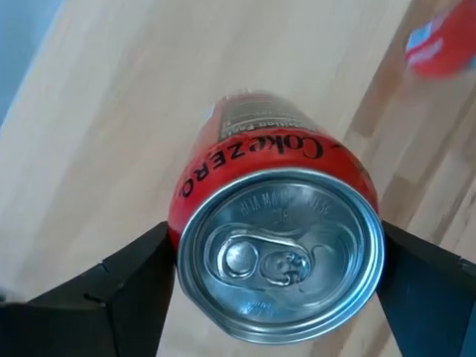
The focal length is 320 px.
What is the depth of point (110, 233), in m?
0.21
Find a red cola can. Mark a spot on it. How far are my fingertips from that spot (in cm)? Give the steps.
Where the fingertips would meet: at (272, 237), depth ≈ 11.0 cm
Red cola can: at (276, 231), depth ≈ 8.1 cm
Forward = object depth − fingertip depth = 8.1 − 11.0 = -2.9 cm
Right of the fingertips ≈ -0.2 cm
Down from the fingertips ≈ -0.7 cm
Straight-line distance = √(forward² + right² + down²) = √((-2.9)² + (-0.2)² + (-0.7)²) = 3.0 cm
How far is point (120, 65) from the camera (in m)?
0.20
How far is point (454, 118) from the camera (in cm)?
36.3
